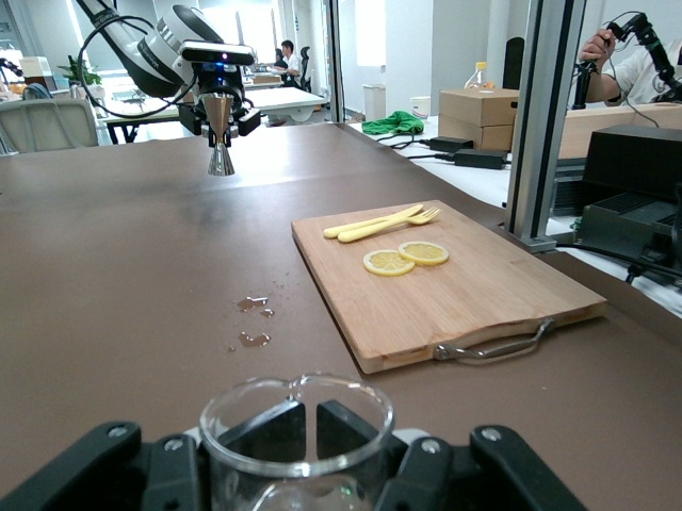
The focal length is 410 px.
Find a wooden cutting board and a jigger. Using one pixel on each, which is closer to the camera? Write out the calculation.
Wooden cutting board: pixel (493, 292), depth ~ 39.6 cm
Jigger: pixel (216, 103), depth ~ 63.7 cm
Compare the depths: 39.6 < 63.7
Closer to the camera: wooden cutting board
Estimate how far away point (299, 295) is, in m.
0.446
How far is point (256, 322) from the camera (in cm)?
40.4
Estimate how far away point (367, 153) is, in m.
1.056
